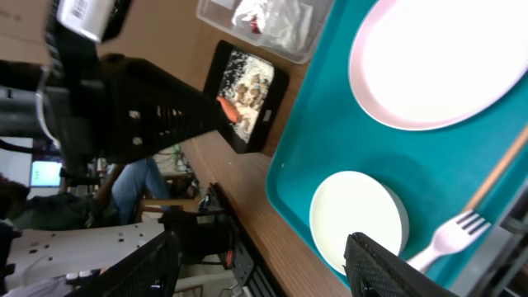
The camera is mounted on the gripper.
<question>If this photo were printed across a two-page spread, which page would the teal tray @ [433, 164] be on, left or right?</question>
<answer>right</answer>
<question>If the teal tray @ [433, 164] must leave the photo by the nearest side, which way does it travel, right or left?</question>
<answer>right</answer>
